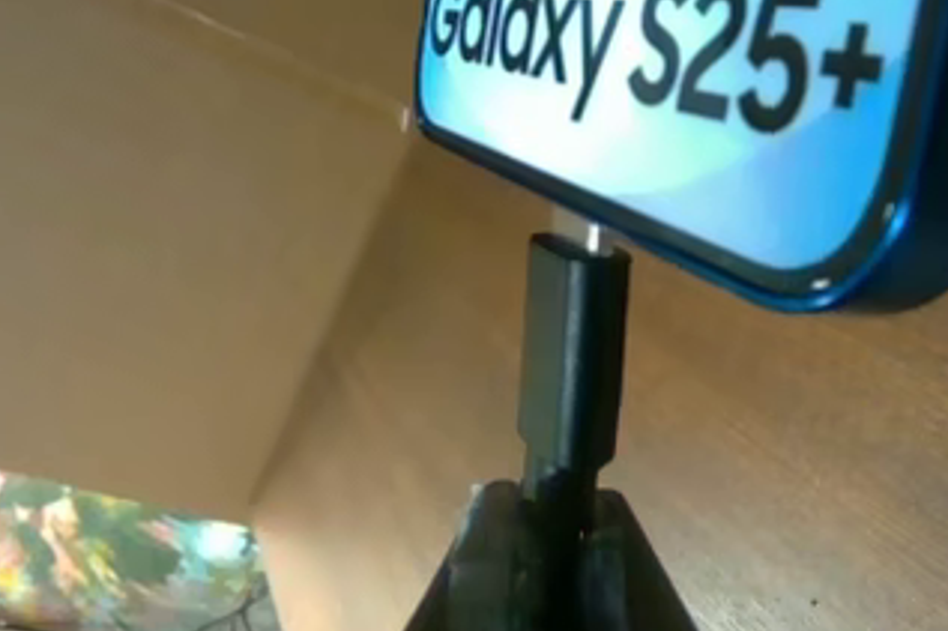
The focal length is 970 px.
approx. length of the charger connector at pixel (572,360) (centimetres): 2.5
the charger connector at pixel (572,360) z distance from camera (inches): 3.5
